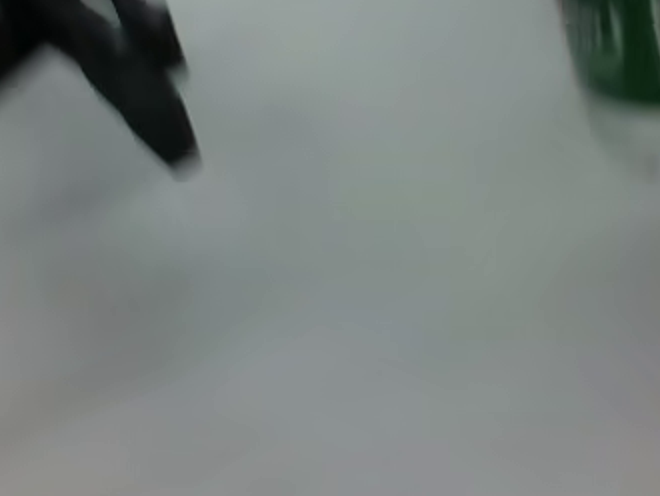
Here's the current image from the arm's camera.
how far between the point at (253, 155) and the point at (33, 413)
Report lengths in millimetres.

110 millimetres

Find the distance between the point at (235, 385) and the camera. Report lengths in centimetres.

34.7 centimetres

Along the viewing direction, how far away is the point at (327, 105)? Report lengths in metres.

0.414 metres

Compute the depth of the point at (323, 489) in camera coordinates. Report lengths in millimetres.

316 millimetres

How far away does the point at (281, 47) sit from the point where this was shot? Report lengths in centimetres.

44.4 centimetres

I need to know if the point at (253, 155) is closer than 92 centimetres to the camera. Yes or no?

yes

